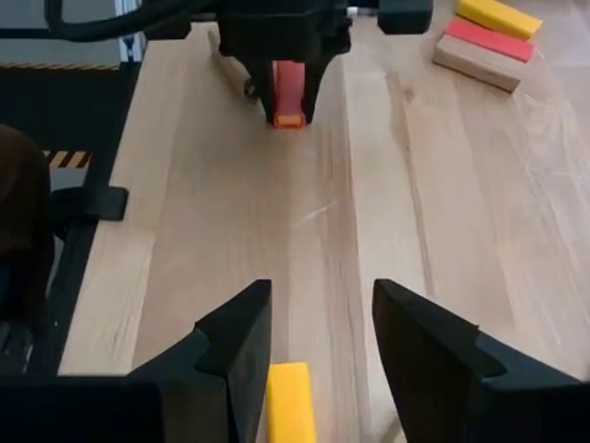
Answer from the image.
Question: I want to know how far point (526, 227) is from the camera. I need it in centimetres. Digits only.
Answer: 27.6

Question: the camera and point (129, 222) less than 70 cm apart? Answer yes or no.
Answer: yes

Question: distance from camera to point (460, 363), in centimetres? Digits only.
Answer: 6.2

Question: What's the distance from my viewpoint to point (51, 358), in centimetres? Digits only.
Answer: 23.5

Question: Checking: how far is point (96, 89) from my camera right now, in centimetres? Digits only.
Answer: 145.0

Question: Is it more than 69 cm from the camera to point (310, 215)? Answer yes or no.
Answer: no

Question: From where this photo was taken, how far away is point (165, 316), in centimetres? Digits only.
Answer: 24.7

